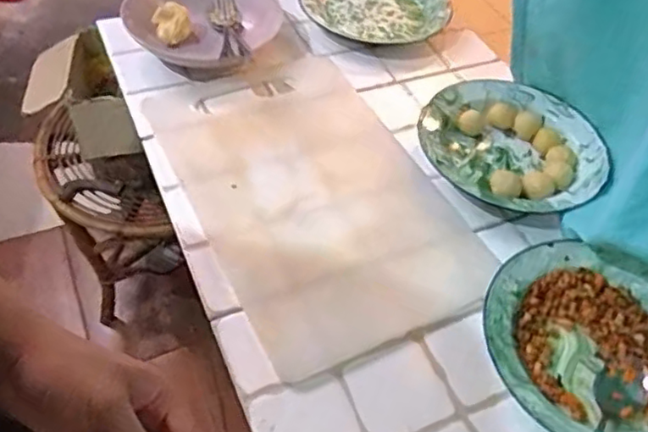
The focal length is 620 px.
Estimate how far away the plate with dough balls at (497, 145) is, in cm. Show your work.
Opposite edges: (418, 118), (607, 181)
Actual span ≈ 22.9 cm
Span in the image = sqrt((607 - 418)^2 + (181 - 118)^2) = 199 px
Depth = focal length * actual span / span in the image = 620 * 22.9 / 199 = 71.3 cm
